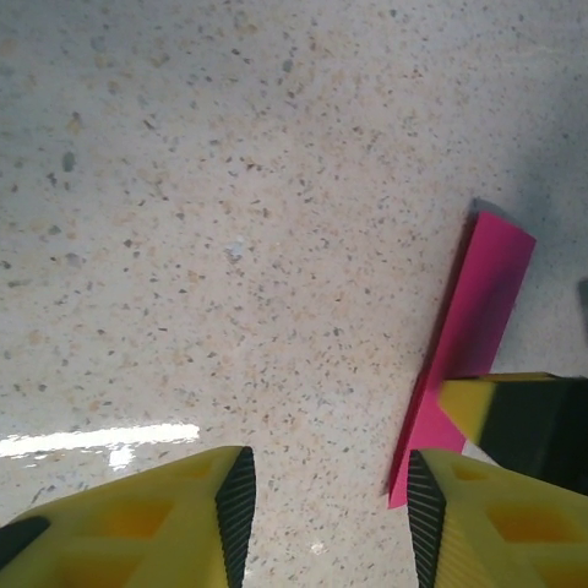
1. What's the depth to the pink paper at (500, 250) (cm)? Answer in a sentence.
In this image, the depth of the pink paper is roughly 31.0 centimetres.
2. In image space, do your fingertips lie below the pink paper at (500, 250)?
Yes.
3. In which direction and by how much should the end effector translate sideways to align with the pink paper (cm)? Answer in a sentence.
Lining my fingers up with the pink paper takes a sideways move of 10.9 centimetres right.
